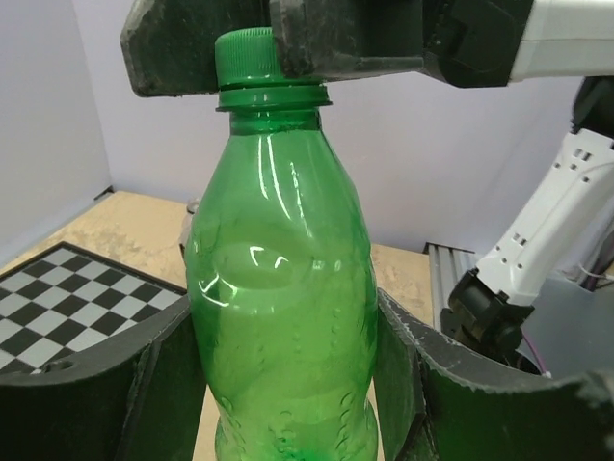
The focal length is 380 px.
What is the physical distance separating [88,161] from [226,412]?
2.765 feet

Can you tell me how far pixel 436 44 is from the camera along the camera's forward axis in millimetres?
209

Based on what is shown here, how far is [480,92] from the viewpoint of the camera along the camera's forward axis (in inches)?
23.91

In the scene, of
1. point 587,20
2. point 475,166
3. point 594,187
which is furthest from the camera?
point 475,166

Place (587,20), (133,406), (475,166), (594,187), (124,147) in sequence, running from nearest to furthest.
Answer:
(133,406), (587,20), (594,187), (475,166), (124,147)

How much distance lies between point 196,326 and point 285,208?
4.7cm

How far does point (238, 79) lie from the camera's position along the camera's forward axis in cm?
9.4

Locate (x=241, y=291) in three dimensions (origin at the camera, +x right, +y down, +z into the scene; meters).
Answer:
(-0.017, 0.016, 0.097)

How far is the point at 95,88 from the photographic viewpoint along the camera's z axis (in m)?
0.77

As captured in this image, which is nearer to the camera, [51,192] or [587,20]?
[587,20]

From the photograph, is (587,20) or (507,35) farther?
(587,20)

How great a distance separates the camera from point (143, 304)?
0.55m

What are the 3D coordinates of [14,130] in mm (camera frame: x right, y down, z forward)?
(-490, -167, 632)

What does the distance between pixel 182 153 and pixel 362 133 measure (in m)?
0.39

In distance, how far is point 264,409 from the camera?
10.7cm

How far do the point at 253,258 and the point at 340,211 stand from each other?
0.03 metres

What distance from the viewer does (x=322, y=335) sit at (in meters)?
0.10

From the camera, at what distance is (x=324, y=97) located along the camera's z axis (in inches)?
4.05

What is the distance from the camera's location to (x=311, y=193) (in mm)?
98

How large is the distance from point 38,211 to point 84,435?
797 mm

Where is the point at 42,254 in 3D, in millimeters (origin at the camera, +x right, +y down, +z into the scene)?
(-434, 39, 617)

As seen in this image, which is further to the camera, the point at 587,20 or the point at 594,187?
the point at 594,187

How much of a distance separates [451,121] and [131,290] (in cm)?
58.8
